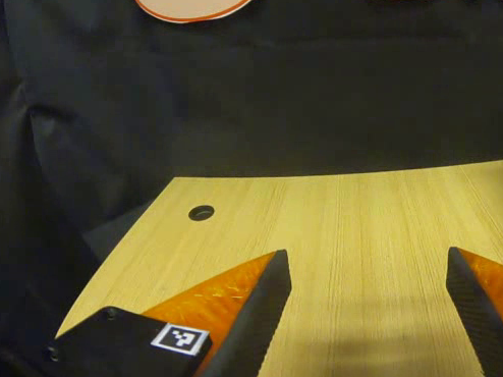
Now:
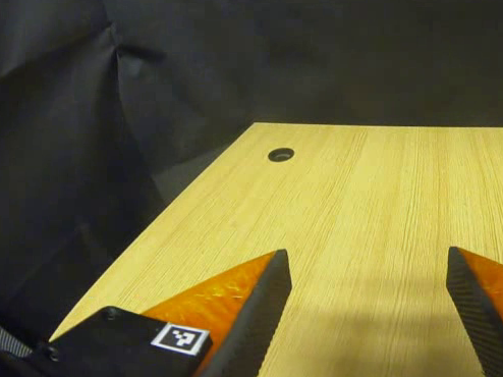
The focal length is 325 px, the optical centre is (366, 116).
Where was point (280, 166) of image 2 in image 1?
[202, 223]
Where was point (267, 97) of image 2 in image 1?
[179, 155]
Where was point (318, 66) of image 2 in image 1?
[226, 121]
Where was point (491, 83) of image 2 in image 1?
[406, 127]
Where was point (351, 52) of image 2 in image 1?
[258, 105]
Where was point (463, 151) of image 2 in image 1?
[384, 197]
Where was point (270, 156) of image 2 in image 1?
[191, 214]
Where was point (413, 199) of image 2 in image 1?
[335, 255]
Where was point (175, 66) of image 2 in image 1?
[88, 124]
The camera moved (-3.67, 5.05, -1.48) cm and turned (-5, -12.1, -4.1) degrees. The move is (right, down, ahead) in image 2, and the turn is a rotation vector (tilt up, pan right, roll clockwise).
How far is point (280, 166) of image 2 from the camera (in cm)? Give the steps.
Match in image 1: (202, 223)
Lens distortion: too large to triangulate
Estimated depth ≈ 57.1 cm
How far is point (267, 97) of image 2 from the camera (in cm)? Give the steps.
Match in image 1: (179, 155)
Lens distortion: too large to triangulate
Estimated depth ≈ 62.9 cm
